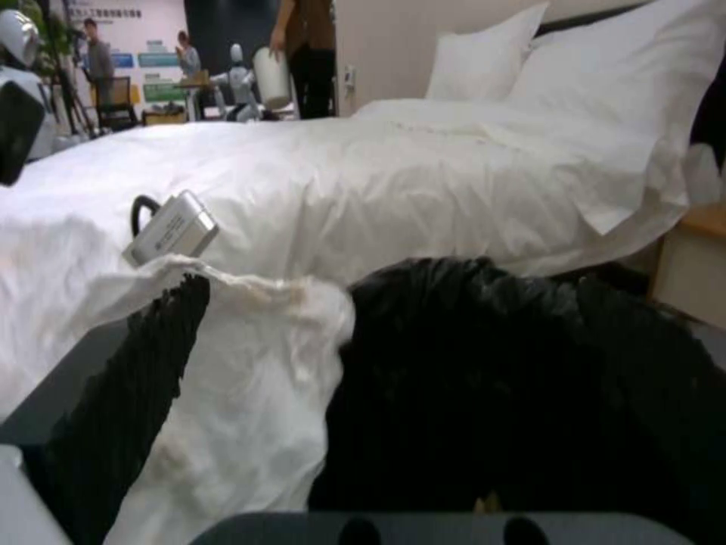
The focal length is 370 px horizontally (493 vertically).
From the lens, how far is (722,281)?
0.781m

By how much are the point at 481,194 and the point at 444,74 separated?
1.342 meters

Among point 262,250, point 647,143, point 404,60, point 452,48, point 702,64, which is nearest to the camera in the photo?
point 262,250

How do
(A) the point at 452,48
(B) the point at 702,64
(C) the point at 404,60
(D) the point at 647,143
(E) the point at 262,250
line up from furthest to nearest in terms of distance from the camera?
(C) the point at 404,60
(A) the point at 452,48
(B) the point at 702,64
(D) the point at 647,143
(E) the point at 262,250

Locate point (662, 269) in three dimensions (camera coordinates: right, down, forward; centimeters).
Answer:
(72.4, -1.0, 88.3)

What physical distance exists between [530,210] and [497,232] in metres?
0.094

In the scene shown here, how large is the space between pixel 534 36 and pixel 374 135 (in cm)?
91.5

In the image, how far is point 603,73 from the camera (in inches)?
43.46

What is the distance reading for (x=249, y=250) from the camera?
0.601 meters

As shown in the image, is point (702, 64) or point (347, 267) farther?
point (702, 64)

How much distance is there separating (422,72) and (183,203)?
103.15 inches

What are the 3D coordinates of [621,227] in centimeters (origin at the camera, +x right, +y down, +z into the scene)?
(56.5, -7.7, 80.0)

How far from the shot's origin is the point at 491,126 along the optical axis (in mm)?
1035

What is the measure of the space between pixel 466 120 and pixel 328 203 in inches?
27.02

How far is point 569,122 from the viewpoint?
35.84 inches

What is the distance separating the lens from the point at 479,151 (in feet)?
2.929

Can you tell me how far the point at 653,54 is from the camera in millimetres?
1025

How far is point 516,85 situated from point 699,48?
0.551 meters

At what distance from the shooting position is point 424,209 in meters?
0.715

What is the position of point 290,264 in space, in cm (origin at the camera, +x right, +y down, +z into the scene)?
(-12.5, -1.3, 63.5)

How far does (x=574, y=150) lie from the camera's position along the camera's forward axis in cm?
83.0

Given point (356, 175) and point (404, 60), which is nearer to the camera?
point (356, 175)

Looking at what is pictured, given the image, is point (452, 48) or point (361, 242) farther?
point (452, 48)
